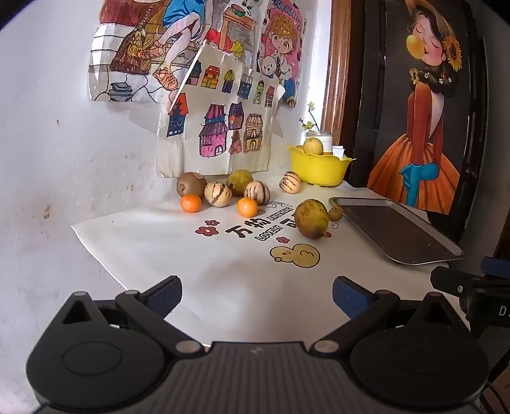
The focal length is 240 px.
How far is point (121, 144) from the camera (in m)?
0.31
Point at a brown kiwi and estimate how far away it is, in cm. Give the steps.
Pixel: (190, 183)
Endpoints: (176, 183), (206, 185)
Size in pixels = √((206 − 176)² + (185 − 183)²) = 30 px
Actual size ≈ 5.3 cm
Distance = focal length × actual size / size in pixels = 240 × 5.3 / 30 = 42.4 cm
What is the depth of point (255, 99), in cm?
53.0
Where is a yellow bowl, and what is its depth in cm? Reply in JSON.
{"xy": [317, 170], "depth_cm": 64.3}
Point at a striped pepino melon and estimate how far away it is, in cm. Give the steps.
Pixel: (255, 190)
Endpoints: (246, 185), (270, 199)
Size in pixels = √((270 − 246)² + (199 − 185)²) = 28 px
Actual size ≈ 5.2 cm
Distance = focal length × actual size / size in pixels = 240 × 5.2 / 28 = 44.6 cm
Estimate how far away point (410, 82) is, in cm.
79.0
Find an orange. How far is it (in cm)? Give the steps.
Pixel: (247, 206)
Endpoints: (236, 207), (258, 207)
Size in pixels = 258 − 236 = 22 px
Actual size ≈ 3.4 cm
Distance = focal length × actual size / size in pixels = 240 × 3.4 / 22 = 37.1 cm
